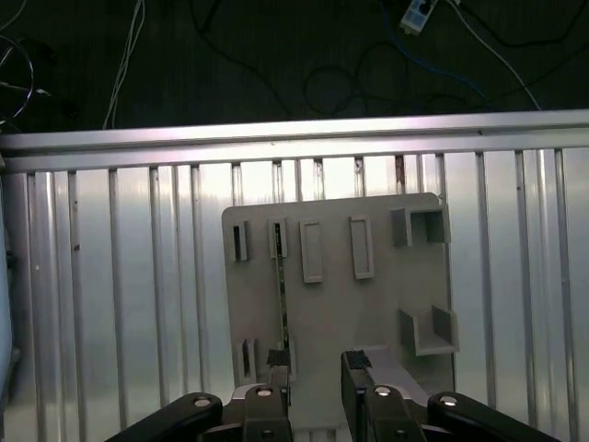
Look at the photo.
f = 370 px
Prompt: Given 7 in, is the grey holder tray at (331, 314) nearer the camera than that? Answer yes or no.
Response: no

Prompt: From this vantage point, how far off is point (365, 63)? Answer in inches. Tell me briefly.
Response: Roughly 47.1 in from the viewpoint.

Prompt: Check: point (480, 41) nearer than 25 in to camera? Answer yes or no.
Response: no

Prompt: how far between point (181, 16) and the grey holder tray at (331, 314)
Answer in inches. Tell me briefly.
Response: I get 47.9 in.

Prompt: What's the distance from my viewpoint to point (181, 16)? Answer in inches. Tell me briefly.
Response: About 46.8 in from the camera.

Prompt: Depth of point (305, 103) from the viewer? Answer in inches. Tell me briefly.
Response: I'd estimate 46.8 in.

